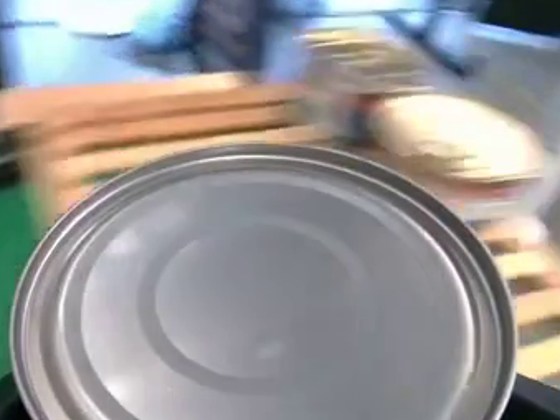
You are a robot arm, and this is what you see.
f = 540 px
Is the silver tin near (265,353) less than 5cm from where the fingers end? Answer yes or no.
Yes

